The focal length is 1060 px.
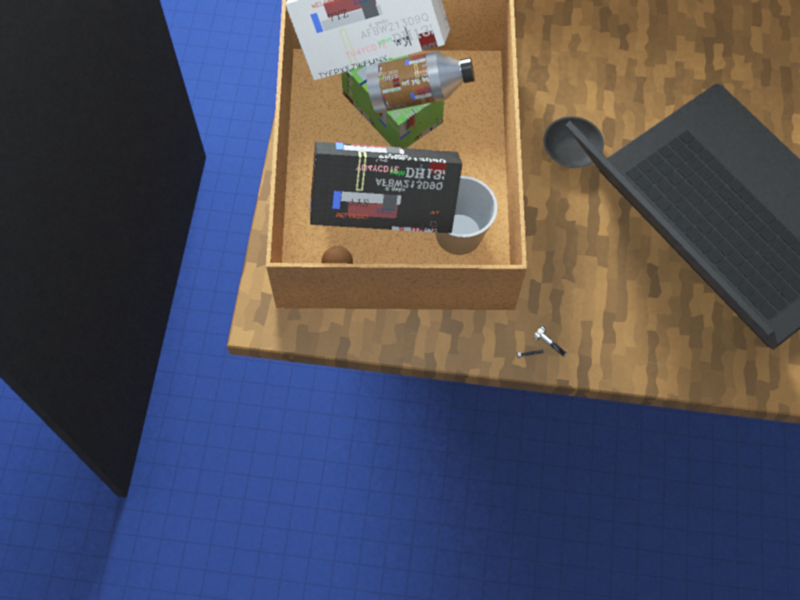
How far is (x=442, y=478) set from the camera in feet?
7.17

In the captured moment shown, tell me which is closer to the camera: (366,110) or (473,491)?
(366,110)

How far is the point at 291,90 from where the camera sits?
4.773 ft

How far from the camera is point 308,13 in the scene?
1.31 m

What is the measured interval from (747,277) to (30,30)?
1.00 m

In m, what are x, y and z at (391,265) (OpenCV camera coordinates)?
(-0.010, -0.040, 1.218)

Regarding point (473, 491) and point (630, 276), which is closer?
point (630, 276)

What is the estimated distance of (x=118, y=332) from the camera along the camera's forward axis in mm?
1972

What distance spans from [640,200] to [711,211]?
0.784 feet

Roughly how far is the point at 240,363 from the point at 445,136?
1.01 m

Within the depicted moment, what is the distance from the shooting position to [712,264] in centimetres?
134.3

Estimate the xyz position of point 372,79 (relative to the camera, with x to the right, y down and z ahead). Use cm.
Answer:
(-3.4, -27.3, 130.7)

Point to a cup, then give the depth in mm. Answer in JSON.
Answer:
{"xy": [469, 217], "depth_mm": 1372}

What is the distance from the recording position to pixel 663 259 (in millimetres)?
1358

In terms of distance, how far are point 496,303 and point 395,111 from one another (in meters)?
0.28

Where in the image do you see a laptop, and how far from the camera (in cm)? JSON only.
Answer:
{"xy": [720, 204], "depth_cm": 137.7}

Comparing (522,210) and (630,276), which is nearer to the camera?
(522,210)

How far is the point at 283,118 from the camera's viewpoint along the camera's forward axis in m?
1.35

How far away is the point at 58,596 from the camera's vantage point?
2.08 metres
